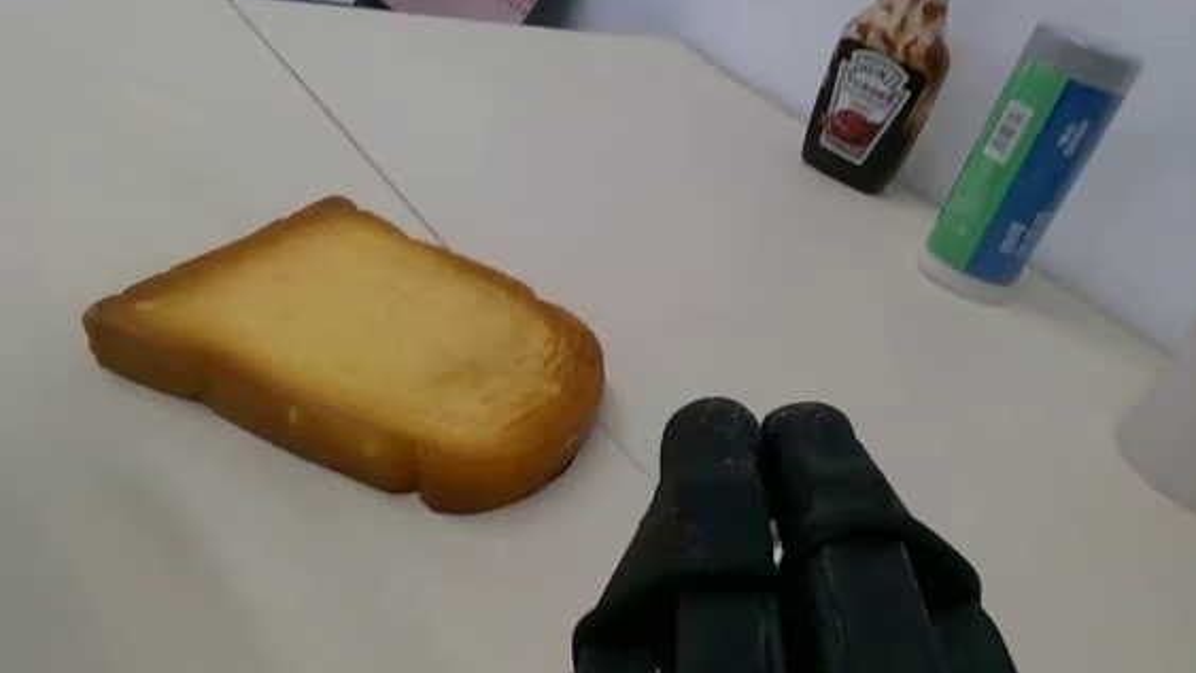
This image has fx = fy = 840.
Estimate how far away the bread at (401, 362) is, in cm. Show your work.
True size ≈ 13.6 cm
Endpoints: (184, 265), (581, 443)
Apparent size = √((581 - 184)² + (443 - 265)²) = 435 px
Distance from the camera = focal length × true size / apparent size = 840 × 13.6 / 435 = 26.3 cm
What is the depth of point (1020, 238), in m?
0.46
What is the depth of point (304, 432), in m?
0.23
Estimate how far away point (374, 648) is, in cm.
19.7
